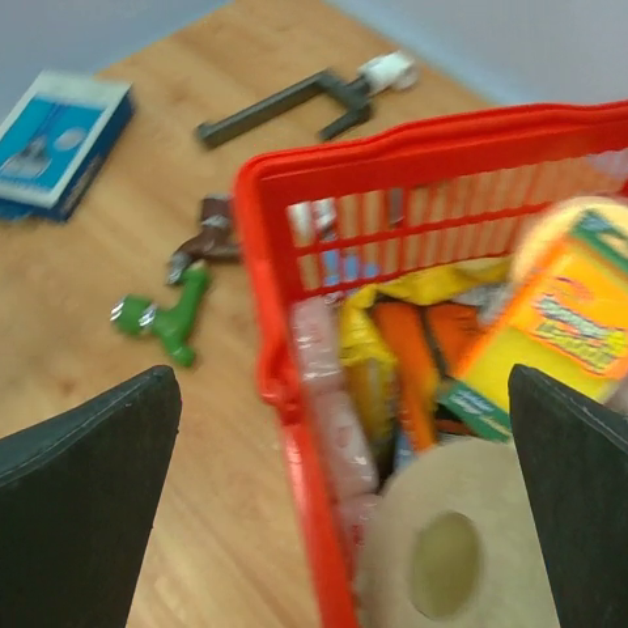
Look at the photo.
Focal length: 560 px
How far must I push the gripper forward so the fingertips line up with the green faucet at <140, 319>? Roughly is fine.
23 centimetres.

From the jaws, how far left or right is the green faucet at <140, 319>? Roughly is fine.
Something like 18 centimetres left.

